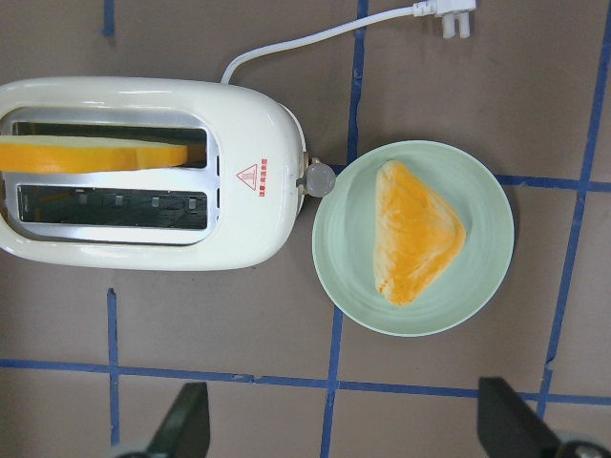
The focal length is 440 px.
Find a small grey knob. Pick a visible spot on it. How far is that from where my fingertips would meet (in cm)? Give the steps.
Where the fingertips would meet: pixel (340, 388), depth: about 16.0 cm
Small grey knob: pixel (320, 177), depth: about 31.5 cm
Ahead = object depth - fingertip depth = 31.5 - 16.0 = 15.5 cm
Right of the fingertips: about -0.3 cm
Down from the fingertips: about -9.4 cm
Distance = sqrt(ahead^2 + right^2 + down^2) = sqrt(15.5^2 + (-0.3)^2 + (-9.4)^2) = 18.1 cm
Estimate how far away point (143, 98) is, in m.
0.284
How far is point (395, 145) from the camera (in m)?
0.417
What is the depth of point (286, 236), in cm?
30.9
